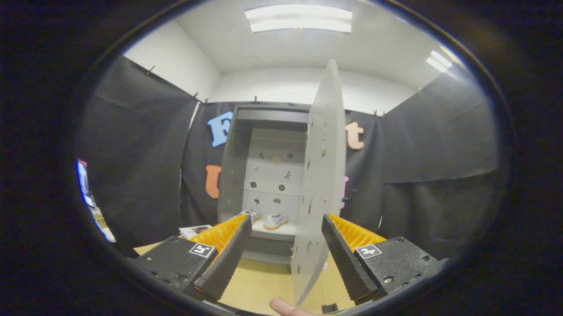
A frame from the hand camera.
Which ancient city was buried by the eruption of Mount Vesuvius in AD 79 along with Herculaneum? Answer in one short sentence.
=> Pompeii was buried by that eruption along with Herculaneum.
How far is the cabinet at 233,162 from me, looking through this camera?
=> 0.672 m
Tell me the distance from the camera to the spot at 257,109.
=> 0.625 m
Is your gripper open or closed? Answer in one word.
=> Open
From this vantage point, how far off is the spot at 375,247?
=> 0.067 m
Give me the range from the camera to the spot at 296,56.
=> 1.575 m
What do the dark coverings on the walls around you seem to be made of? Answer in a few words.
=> Black fabric or sheeting
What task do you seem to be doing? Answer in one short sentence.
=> I seem to be handling shoes at an open cabinet.
